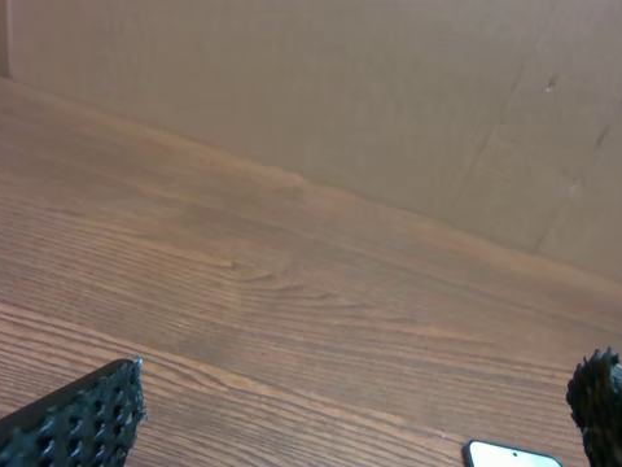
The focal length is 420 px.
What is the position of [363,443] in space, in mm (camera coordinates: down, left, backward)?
(139, -35, -276)

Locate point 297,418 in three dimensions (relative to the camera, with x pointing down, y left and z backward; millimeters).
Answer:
(123, 9, -281)

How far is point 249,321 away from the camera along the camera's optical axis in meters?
0.35

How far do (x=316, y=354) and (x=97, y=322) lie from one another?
0.16m

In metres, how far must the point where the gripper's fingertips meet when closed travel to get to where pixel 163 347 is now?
0.24

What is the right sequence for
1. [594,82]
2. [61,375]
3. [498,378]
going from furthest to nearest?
1. [594,82]
2. [498,378]
3. [61,375]

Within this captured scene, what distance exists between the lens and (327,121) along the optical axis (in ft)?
1.93

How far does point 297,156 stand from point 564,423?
0.46 meters

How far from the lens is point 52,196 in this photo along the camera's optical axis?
1.378ft

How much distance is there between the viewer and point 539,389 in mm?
361

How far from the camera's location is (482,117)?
1.813 feet

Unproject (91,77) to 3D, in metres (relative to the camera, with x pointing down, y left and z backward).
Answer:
(-0.219, 0.306, -0.613)

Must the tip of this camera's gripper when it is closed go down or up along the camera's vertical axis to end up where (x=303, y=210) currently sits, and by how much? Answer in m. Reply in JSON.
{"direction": "up", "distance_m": 0.062}

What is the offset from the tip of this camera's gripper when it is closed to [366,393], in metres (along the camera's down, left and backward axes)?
(0.086, -0.034, -0.216)

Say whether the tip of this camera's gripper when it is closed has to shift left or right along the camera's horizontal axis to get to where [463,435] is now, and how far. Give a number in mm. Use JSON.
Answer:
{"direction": "right", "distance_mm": 105}

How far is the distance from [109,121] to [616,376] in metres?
0.65

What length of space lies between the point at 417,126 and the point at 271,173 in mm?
214

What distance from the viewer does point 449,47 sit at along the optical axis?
0.52 meters

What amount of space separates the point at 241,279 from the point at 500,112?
0.41 metres

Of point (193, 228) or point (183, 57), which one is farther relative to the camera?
point (183, 57)

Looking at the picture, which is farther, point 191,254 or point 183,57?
point 183,57

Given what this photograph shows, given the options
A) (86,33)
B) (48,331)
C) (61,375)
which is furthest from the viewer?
(86,33)

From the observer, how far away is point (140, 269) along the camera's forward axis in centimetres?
36.5

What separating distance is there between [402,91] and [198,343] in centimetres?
41.5

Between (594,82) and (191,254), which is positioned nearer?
(191,254)

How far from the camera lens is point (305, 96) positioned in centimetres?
57.8

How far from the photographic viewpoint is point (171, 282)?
36.2 centimetres
